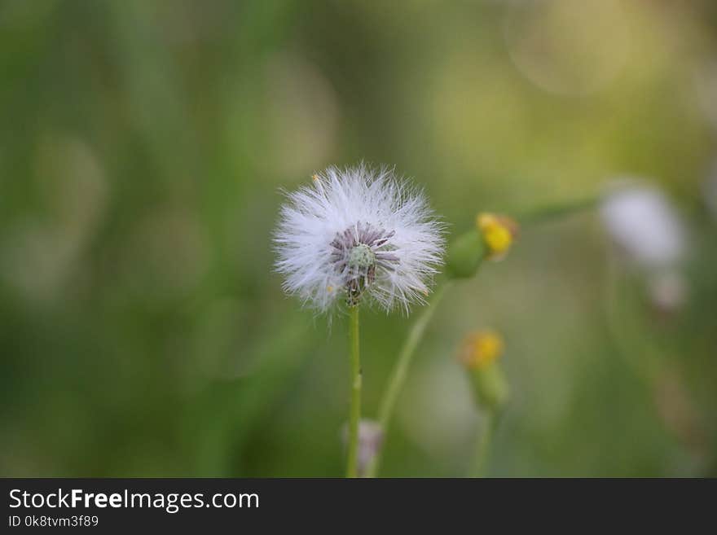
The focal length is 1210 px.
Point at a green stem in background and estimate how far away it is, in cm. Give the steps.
Location: (403, 372)
Edges: (366, 473), (446, 281)
Apparent span = sqrt((446 - 366)**2 + (473 - 281)**2) = 208 px
Physical span ~ 2.5 cm
Depth = focal length * physical span / apparent span = 1210 * 2.5 / 208 = 14.5 cm
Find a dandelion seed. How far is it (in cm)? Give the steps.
Location: (358, 239)
Edges: (275, 234), (442, 246)
Apparent span = sqrt((442 - 275)**2 + (246 - 234)**2) = 167 px
Physical span ~ 1.9 cm
Depth = focal length * physical span / apparent span = 1210 * 1.9 / 167 = 13.8 cm
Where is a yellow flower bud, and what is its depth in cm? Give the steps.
Location: (485, 368)
Edges: (477, 331), (494, 410)
Apparent span = sqrt((494 - 477)**2 + (410 - 331)**2) = 81 px
Physical span ~ 1.2 cm
Depth = focal length * physical span / apparent span = 1210 * 1.2 / 81 = 17.9 cm
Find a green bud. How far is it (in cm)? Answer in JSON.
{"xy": [465, 255], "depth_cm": 14.9}
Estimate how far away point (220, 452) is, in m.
0.211
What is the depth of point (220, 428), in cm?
21.0
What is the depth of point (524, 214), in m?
0.178
